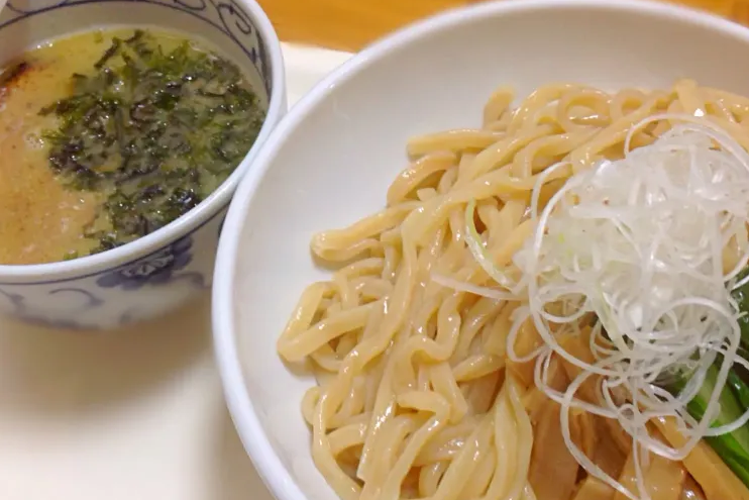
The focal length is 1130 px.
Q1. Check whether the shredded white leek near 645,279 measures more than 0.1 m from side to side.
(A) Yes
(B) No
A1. (B)

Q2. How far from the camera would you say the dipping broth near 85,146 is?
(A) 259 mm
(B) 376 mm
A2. (B)

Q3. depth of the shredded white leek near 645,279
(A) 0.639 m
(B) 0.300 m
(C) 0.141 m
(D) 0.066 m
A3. (B)

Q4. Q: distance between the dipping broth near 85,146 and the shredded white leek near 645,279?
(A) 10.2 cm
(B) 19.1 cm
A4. (B)

